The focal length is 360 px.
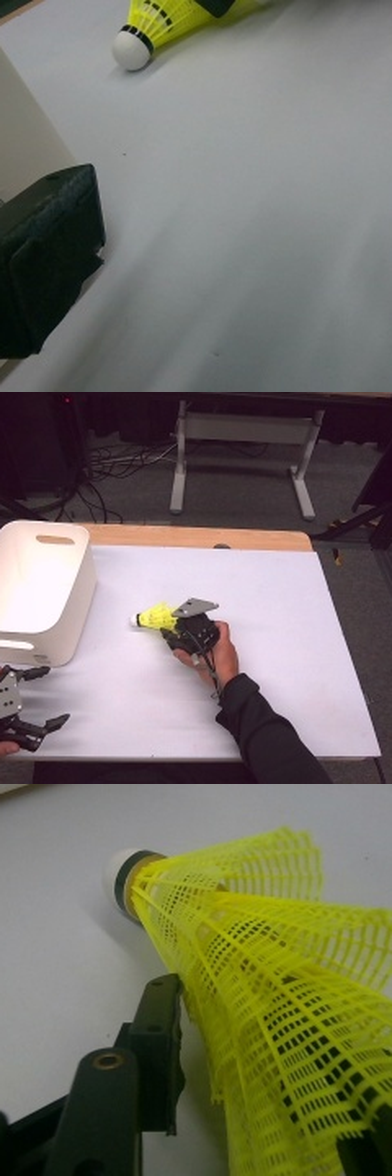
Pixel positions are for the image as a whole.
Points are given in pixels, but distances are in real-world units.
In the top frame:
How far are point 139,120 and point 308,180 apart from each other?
0.12 metres

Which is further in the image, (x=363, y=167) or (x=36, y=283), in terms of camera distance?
(x=363, y=167)

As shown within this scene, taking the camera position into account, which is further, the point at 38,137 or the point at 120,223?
the point at 120,223

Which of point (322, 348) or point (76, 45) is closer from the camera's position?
point (322, 348)

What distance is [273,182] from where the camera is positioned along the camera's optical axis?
0.555ft

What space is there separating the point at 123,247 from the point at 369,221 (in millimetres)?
110

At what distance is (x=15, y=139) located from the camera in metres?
0.13

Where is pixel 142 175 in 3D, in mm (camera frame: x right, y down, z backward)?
(-28, -11, -197)

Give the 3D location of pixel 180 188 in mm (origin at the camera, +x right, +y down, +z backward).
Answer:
(-7, -4, -183)

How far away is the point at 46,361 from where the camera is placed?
0.14 m

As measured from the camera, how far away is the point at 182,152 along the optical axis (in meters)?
0.20

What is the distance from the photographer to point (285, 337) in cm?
12.2

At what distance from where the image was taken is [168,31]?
0.891 feet

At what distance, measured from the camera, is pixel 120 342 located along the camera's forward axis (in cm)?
13.9

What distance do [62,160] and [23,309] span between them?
0.09 meters

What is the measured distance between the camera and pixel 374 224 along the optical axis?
14.0cm

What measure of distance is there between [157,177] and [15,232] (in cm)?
12.7
